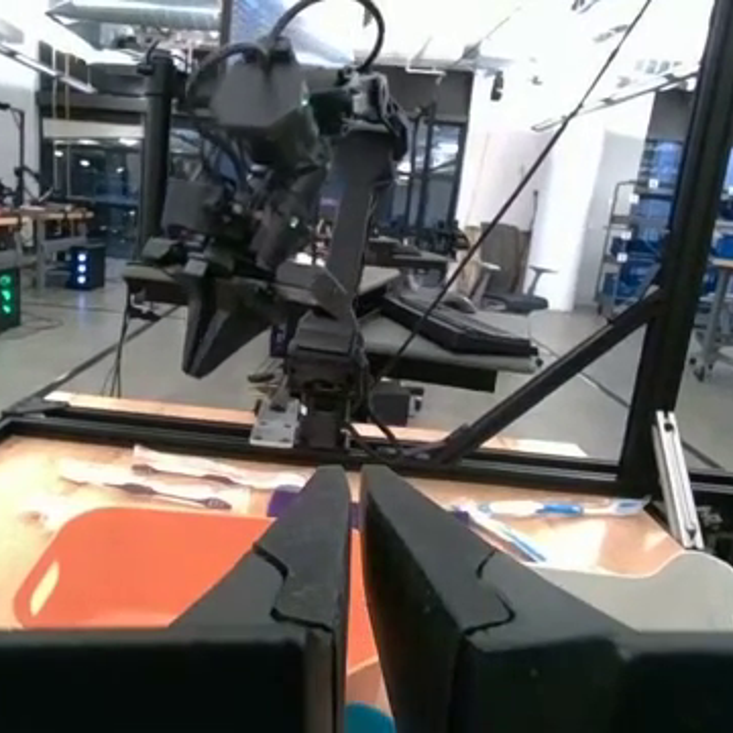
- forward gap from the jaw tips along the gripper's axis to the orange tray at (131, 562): 11 inches
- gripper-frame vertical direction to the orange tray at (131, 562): down
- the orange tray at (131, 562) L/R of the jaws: left
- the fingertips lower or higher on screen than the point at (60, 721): higher
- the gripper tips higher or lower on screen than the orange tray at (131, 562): higher
